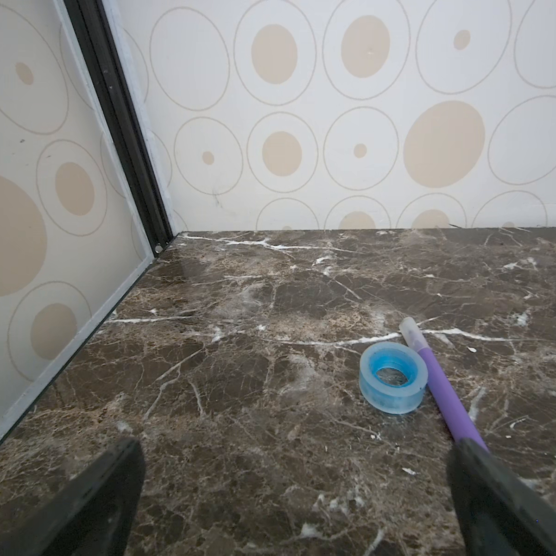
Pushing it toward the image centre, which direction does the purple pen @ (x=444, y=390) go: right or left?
left
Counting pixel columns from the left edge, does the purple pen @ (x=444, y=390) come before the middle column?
no
